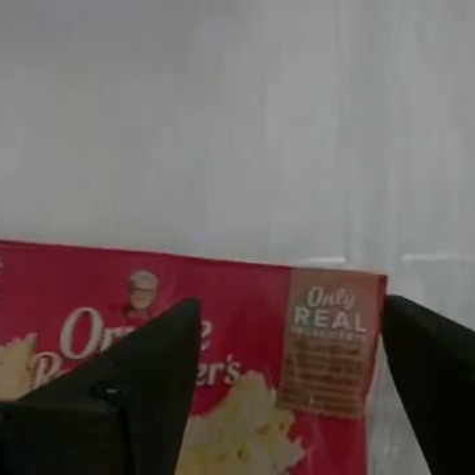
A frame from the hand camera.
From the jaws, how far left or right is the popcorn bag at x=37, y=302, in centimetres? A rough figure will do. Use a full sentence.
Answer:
The side offset from the fingertips to the popcorn bag at x=37, y=302 works out to 8 centimetres left.
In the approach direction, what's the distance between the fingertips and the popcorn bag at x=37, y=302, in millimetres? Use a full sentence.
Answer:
Moving straight along its axis, the tool tip reaches the level of the popcorn bag at x=37, y=302 after 31 millimetres.
